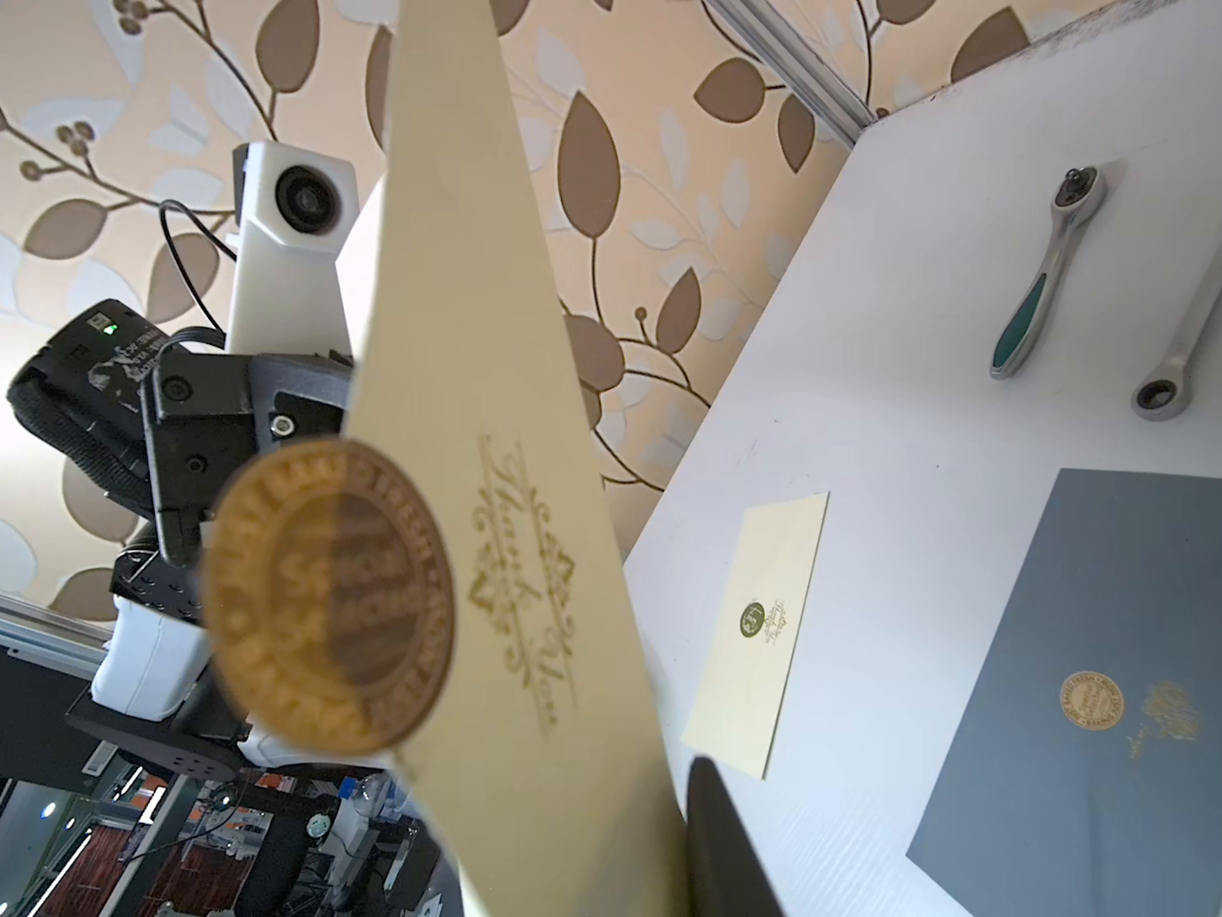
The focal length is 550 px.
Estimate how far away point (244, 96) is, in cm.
56.3
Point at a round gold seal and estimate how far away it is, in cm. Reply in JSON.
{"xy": [1088, 694], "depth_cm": 25.8}
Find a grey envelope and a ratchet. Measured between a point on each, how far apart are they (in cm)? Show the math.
Grey envelope: at (1083, 831), depth ≈ 24.0 cm
Ratchet: at (1083, 189), depth ≈ 37.0 cm
Offset in the image plane ≈ 34.3 cm
Depth offset = 37.0 − 24.0 = 13.0 cm
Straight-line distance = √(offset in the image plane² + depth offset²) = √(34.3² + 13.0²) = 36.7 cm
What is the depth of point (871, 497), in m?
0.429
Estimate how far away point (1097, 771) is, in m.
0.244
